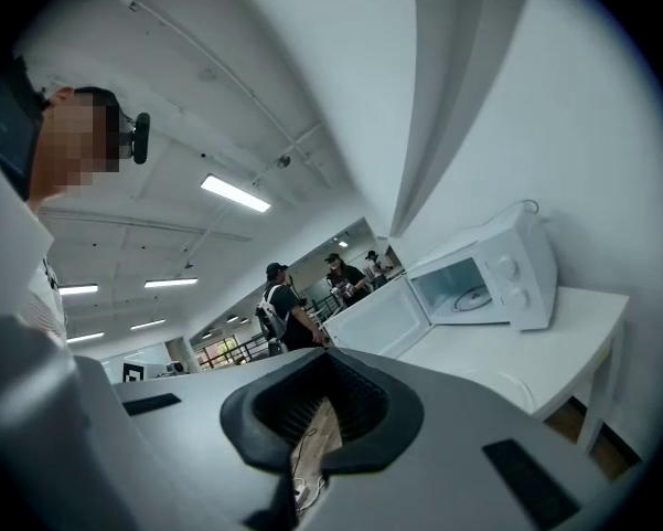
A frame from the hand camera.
(1) Nearer to camera: point 217,170, or point 298,174? Use a full sentence.
Solution: Measured from the camera, the closer of point 217,170 and point 298,174 is point 217,170.
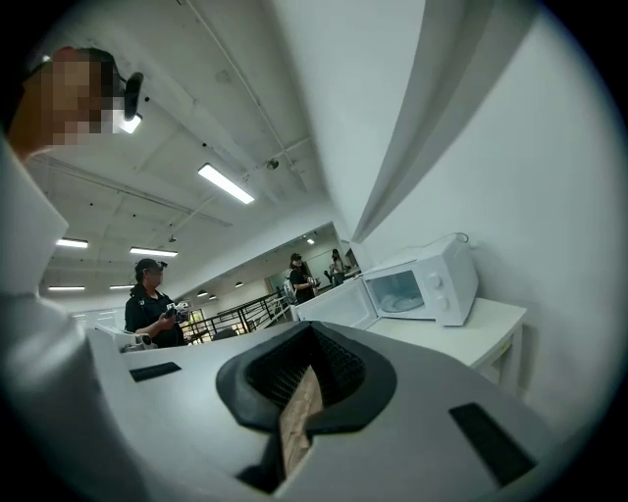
(2) Nearer to camera: point 252,146, or point 397,230? Use a full sentence.
Solution: Measured from the camera, the closer of point 252,146 and point 397,230 is point 397,230.
